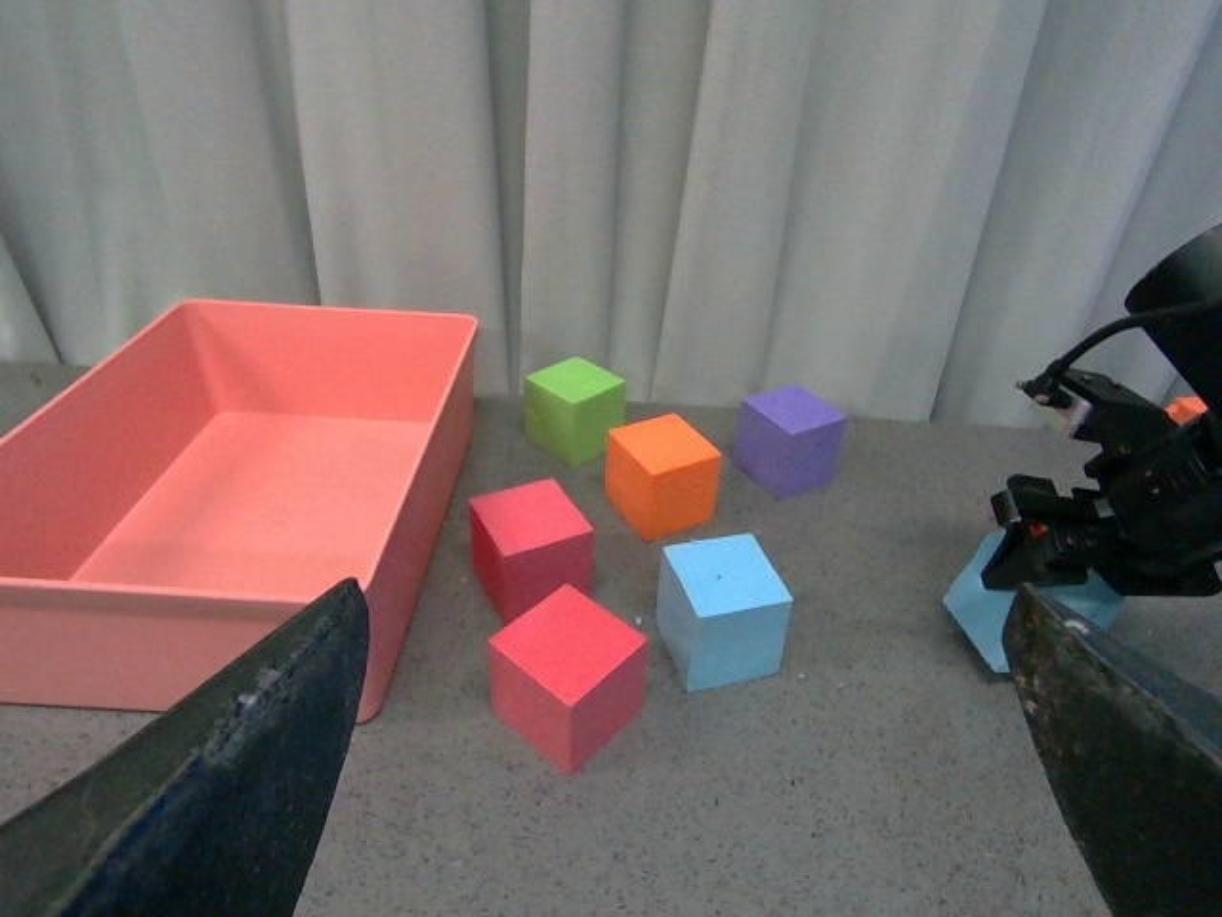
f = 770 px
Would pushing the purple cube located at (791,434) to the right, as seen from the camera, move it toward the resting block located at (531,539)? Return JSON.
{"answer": "no"}
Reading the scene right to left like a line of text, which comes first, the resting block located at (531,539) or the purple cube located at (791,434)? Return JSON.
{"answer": "the purple cube"}
